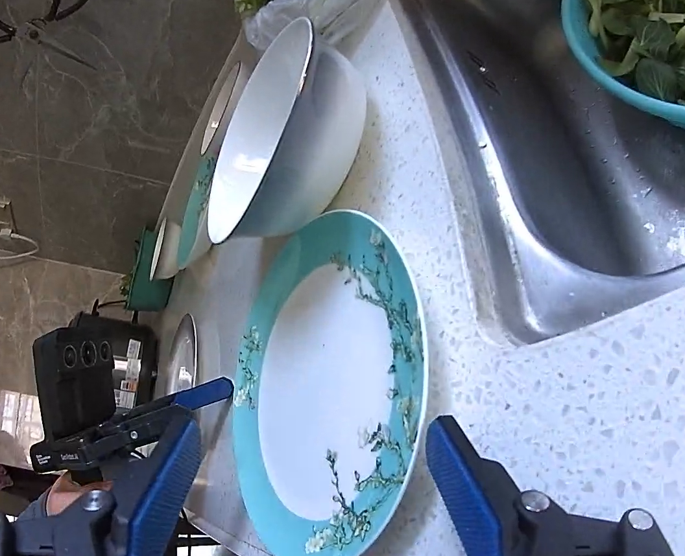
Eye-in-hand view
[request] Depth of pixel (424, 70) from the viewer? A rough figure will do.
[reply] 200 millimetres
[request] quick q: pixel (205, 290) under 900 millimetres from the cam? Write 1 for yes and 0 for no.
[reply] 1
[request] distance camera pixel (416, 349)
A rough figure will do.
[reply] 138 millimetres
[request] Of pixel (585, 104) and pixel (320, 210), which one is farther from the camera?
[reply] pixel (585, 104)
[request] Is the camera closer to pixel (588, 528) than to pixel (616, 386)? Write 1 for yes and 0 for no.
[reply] 1
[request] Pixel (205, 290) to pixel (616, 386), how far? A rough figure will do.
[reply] 441 millimetres
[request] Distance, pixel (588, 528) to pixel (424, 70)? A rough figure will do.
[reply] 220 millimetres
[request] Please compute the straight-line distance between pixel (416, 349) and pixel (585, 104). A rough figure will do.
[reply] 352 millimetres
